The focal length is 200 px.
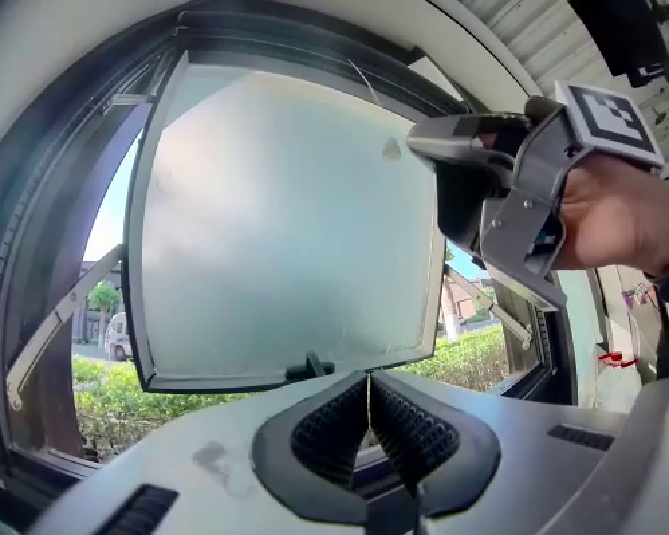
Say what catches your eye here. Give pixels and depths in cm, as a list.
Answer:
- bead [392, 150]: 52.6 cm

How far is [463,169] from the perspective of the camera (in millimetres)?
133

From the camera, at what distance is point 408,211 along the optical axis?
551mm

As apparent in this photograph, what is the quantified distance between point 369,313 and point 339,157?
41.2 cm

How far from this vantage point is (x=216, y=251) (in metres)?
0.404

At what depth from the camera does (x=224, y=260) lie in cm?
41.0

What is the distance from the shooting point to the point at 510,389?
209 millimetres

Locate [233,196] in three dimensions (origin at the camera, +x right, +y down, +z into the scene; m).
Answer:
(-0.216, -0.150, 0.408)

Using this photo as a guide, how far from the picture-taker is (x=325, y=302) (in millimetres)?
487

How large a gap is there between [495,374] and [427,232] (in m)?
1.830

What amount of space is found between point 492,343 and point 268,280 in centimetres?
207.9

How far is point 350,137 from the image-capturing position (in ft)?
1.592

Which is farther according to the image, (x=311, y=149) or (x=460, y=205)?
(x=311, y=149)

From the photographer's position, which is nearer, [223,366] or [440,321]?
[223,366]

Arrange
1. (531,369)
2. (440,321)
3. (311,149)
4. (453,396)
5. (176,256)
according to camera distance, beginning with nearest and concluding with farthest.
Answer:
1. (453,396)
2. (531,369)
3. (176,256)
4. (311,149)
5. (440,321)

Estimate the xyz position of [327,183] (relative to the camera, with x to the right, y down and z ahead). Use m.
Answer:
(-0.019, -0.205, 0.474)

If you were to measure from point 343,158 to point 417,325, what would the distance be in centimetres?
52.7

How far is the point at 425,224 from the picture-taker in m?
0.572
